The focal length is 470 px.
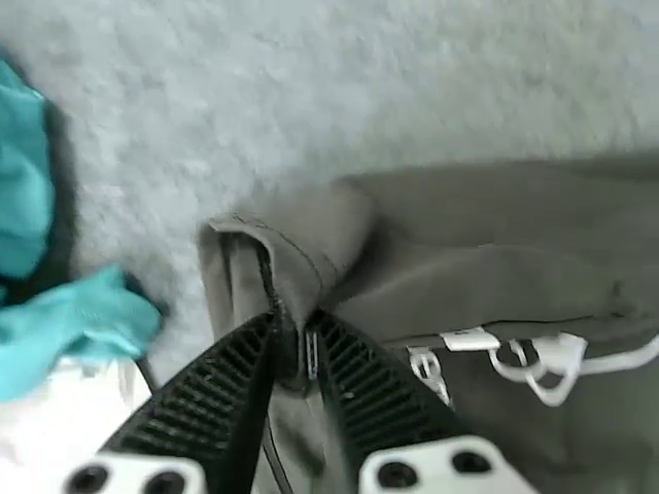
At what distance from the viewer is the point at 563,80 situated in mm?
221

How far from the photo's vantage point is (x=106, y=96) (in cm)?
22.4

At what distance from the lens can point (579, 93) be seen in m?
0.22

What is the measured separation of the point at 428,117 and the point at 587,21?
0.09 metres

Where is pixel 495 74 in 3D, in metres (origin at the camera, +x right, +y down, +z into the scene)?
(0.084, -0.079, 0.221)

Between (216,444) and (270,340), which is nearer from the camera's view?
(216,444)

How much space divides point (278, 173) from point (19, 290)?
0.476 ft

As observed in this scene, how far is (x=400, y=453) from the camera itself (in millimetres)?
75

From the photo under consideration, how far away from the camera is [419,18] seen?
8.62 inches

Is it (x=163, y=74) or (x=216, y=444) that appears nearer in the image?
(x=216, y=444)

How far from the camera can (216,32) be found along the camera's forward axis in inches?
8.69

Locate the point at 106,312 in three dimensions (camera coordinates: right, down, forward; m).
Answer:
(-0.092, 0.031, 0.204)

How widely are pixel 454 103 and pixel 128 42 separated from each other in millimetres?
157

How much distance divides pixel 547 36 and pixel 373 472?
8.67 inches

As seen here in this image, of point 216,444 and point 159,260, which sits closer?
point 216,444

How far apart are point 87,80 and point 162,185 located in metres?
0.06

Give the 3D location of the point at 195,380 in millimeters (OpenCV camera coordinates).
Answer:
(-25, 29, 97)

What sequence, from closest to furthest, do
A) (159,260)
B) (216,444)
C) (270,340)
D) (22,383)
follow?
(216,444) → (270,340) → (22,383) → (159,260)

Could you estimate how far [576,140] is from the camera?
225 mm

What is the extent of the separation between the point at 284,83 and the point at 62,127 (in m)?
0.11

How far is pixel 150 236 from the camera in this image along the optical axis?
0.764ft

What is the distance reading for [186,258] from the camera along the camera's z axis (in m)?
0.23

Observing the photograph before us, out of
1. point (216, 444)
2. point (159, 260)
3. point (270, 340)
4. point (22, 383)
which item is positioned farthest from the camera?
point (159, 260)
